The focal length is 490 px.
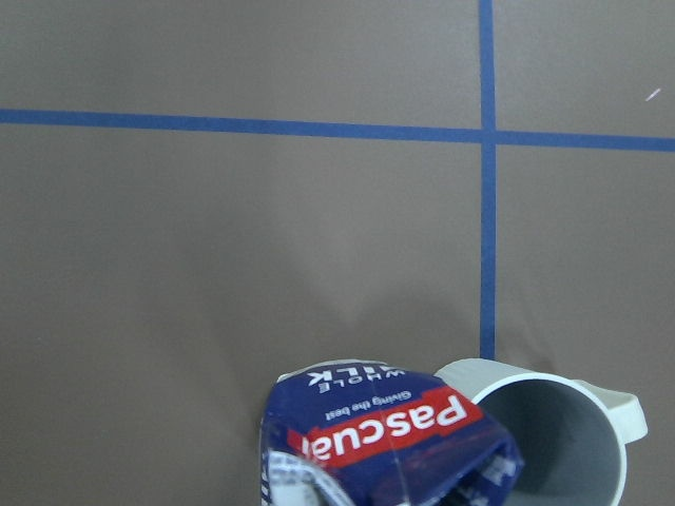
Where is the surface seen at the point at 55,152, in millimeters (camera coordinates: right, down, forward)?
(-189, -69, 327)

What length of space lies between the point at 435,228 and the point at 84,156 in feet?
0.787

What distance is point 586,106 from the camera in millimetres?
345

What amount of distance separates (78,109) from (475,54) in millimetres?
276

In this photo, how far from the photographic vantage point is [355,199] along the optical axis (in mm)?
332

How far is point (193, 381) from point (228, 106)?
0.605 feet

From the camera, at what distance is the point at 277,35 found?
0.341 metres

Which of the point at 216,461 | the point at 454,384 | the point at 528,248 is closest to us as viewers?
the point at 454,384

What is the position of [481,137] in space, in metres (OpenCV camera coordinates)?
(0.099, -0.082, 0.340)

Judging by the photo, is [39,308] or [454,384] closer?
[454,384]

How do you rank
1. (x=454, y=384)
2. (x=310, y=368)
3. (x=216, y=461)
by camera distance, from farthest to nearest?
(x=216, y=461), (x=310, y=368), (x=454, y=384)

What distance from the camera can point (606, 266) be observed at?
0.334 metres

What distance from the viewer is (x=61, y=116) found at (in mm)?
330

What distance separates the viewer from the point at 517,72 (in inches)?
13.59

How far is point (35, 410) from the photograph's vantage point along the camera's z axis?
0.310 meters

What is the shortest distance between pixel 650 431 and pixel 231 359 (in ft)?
0.921

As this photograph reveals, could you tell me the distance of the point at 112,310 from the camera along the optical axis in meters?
0.319

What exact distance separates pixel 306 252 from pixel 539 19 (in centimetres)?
23.6

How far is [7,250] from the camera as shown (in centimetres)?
32.0

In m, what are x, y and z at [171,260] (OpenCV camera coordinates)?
(-0.110, 0.003, 0.323)

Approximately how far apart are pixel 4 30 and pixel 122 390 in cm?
25.9

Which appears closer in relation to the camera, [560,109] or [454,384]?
[454,384]
